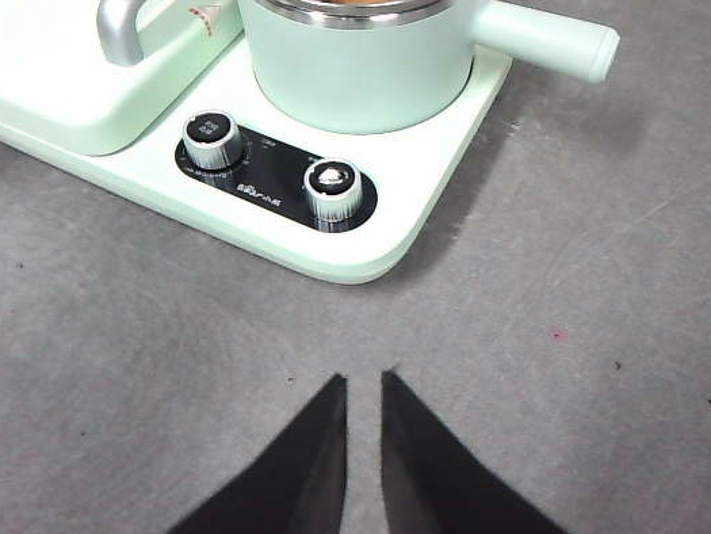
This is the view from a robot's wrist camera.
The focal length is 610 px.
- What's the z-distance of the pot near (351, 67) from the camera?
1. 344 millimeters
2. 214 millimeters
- 1.
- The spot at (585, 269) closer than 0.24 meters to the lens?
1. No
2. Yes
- 1.
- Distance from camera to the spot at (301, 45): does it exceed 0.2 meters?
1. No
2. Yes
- 2.
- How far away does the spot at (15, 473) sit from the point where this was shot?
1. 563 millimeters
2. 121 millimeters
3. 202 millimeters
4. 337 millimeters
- 4.
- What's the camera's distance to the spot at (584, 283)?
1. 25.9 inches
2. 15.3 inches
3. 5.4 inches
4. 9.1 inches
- 2.
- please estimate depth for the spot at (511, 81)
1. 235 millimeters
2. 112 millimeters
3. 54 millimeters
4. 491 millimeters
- 4.
